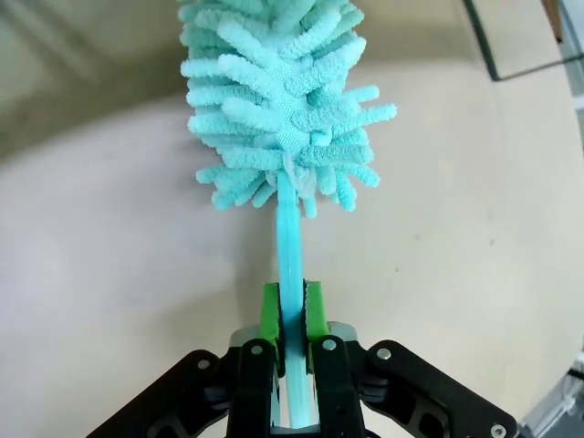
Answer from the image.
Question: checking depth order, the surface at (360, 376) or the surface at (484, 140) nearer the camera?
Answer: the surface at (360, 376)

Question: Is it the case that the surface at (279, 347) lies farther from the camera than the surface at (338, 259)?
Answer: nope

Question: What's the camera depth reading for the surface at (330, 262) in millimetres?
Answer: 194 mm

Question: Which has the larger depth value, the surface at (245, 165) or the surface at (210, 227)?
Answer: the surface at (210, 227)

